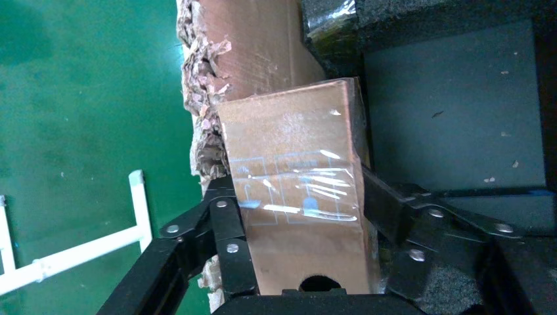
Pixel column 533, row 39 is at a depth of 305 millimetres.
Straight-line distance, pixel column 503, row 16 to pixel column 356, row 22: 155 millimetres.
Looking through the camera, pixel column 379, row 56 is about 357 millimetres away.
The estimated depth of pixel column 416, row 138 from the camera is 353 millimetres.
